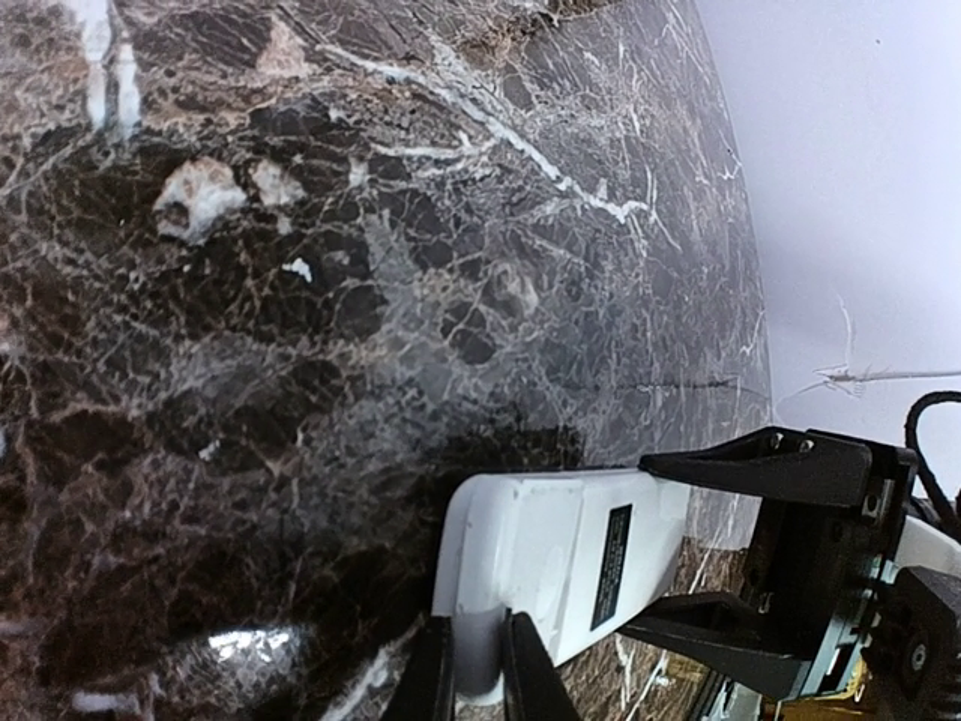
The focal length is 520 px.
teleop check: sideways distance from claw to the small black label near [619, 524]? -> right by 4cm
